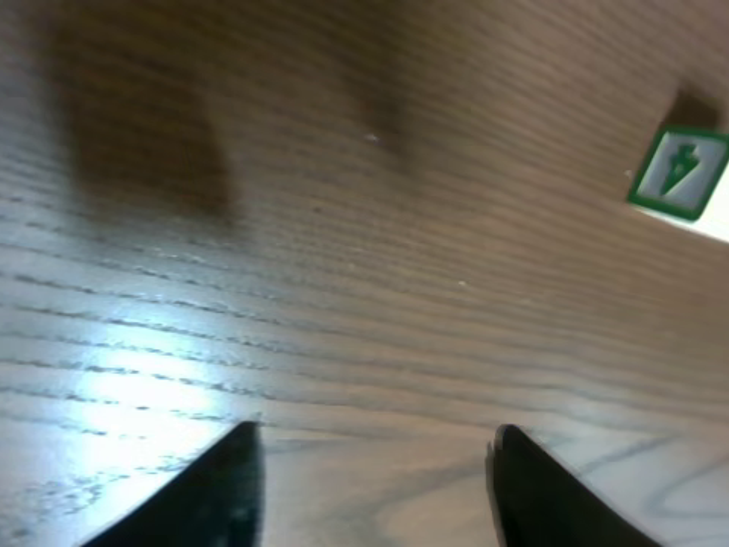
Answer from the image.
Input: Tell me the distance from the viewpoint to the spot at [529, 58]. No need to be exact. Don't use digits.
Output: one hundred forty-two millimetres
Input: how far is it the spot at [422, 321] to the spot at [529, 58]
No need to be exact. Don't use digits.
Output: eighty-six millimetres
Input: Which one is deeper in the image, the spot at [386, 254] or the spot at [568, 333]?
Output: the spot at [568, 333]
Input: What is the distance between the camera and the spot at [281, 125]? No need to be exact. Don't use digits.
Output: one hundred twenty-three millimetres
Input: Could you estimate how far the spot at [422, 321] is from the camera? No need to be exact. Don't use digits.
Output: one hundred sixty-two millimetres
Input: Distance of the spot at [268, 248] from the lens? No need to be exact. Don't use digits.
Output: one hundred thirty-three millimetres
